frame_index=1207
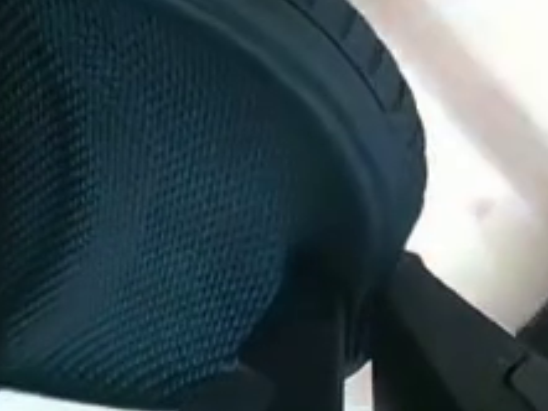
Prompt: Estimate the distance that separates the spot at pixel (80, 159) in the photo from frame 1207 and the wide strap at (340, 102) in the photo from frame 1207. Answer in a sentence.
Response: It's about 36 mm.

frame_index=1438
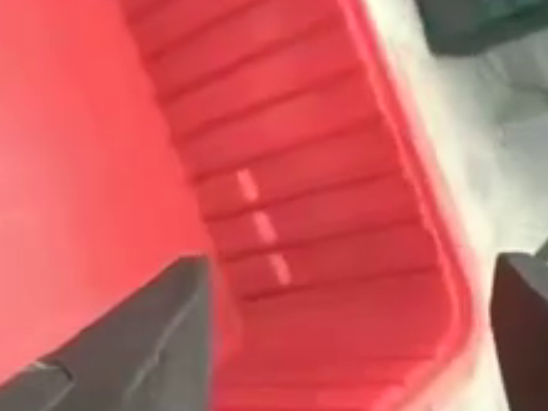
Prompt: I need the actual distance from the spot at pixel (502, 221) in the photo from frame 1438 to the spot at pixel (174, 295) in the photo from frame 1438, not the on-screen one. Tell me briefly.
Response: 2931 mm or so.

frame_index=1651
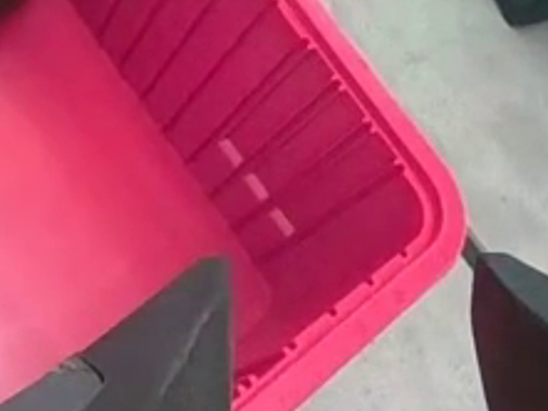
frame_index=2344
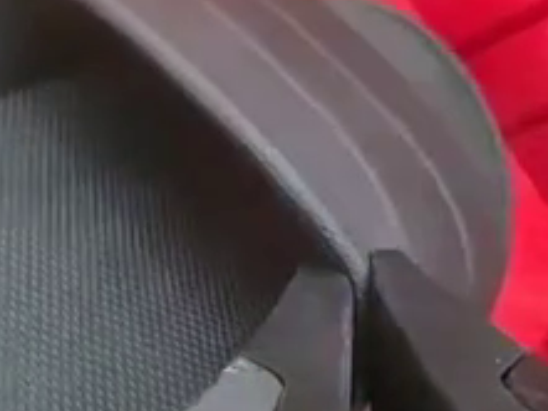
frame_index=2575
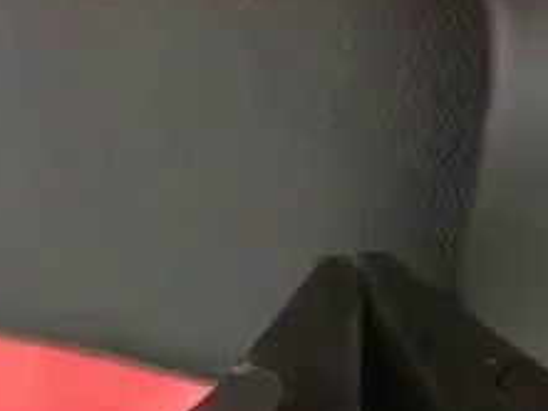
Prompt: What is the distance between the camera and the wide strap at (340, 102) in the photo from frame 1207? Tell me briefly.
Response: 92 mm.

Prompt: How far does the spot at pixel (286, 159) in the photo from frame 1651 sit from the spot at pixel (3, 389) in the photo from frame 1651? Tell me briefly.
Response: Best guess: 237 mm.

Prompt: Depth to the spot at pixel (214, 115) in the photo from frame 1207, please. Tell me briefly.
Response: 96 mm.

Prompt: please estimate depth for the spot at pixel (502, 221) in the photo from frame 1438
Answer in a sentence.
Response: That's 2901 mm.

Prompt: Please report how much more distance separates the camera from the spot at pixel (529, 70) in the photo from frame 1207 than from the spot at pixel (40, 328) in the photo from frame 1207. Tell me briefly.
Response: Close to 141 mm.

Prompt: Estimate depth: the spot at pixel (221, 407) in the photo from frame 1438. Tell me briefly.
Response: 510 mm.

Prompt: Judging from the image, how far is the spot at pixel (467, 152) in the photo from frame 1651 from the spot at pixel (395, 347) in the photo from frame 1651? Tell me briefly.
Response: Roughly 710 mm.

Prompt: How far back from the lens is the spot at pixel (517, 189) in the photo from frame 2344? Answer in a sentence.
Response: I'd say 291 mm.

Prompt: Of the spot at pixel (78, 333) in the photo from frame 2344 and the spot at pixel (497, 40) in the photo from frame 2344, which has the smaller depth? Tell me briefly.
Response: The spot at pixel (78, 333) in the photo from frame 2344.

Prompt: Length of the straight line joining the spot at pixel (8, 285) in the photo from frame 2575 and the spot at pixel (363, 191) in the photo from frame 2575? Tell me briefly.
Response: ~75 mm

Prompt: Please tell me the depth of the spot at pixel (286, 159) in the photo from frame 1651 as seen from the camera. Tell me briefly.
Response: Depth: 558 mm.

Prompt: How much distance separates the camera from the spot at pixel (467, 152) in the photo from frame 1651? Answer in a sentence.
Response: I'd estimate 2304 mm.

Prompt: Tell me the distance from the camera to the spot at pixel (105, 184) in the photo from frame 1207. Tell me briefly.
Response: Looks like 106 mm.

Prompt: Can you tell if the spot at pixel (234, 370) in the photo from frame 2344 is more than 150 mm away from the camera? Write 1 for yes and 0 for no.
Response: 0

